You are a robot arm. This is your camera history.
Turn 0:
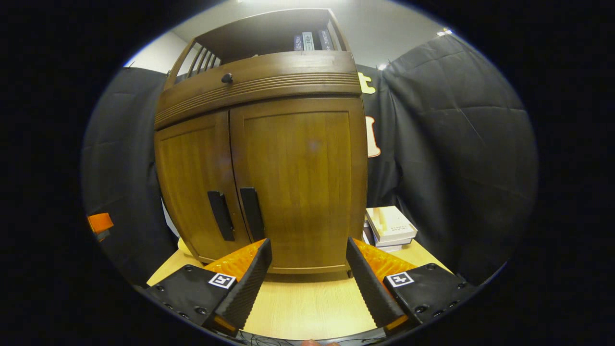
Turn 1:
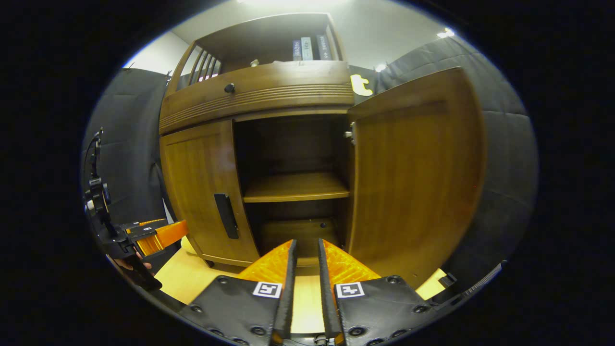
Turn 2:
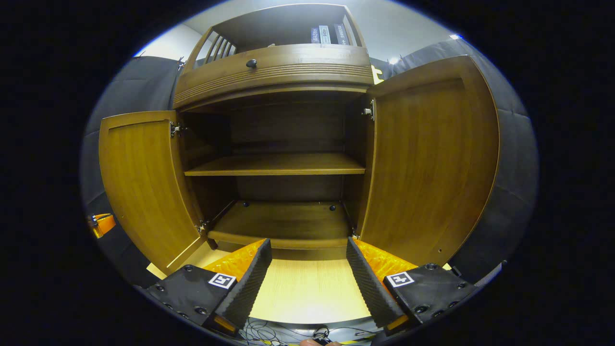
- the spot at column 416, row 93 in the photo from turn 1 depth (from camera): 110mm
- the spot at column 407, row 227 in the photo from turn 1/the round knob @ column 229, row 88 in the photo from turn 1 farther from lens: the round knob @ column 229, row 88 in the photo from turn 1
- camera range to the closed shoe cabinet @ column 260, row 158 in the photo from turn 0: 282mm
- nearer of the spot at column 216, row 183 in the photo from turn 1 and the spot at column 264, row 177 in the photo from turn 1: the spot at column 216, row 183 in the photo from turn 1
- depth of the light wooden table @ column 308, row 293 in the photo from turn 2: 339mm
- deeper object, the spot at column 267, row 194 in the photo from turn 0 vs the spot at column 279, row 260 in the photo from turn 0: the spot at column 279, row 260 in the photo from turn 0
